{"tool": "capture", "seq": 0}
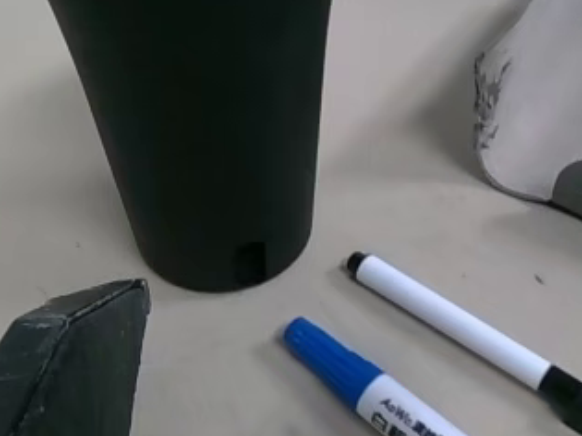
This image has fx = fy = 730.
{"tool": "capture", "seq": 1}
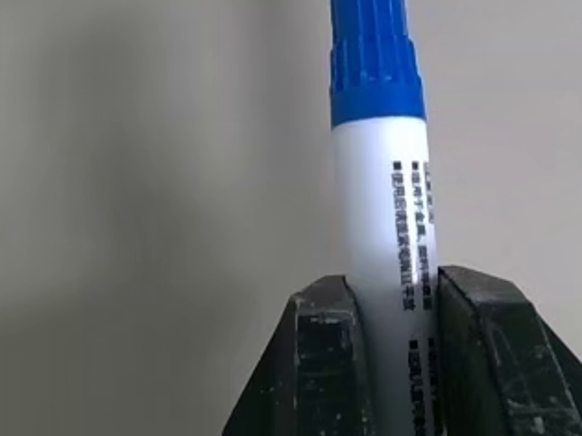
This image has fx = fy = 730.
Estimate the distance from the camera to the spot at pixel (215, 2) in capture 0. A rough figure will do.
Approximately 6 inches.
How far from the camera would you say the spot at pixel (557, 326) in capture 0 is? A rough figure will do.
Approximately 8 inches.
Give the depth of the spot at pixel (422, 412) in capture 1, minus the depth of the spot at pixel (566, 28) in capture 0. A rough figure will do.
-8 inches.
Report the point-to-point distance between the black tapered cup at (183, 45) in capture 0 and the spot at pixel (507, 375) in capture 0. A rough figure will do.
Approximately 5 inches.
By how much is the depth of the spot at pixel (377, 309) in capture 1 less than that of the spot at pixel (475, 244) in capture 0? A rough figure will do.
6 inches.
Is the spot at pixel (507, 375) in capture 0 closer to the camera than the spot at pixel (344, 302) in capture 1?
Nope.
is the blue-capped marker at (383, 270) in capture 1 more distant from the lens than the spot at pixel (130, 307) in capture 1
Nope.
